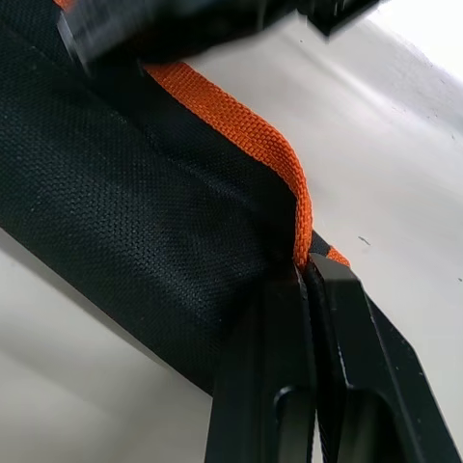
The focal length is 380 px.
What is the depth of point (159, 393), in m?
0.091
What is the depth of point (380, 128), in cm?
20.1
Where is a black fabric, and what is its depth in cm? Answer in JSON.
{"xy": [117, 187], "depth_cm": 9.0}
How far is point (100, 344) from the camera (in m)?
0.090
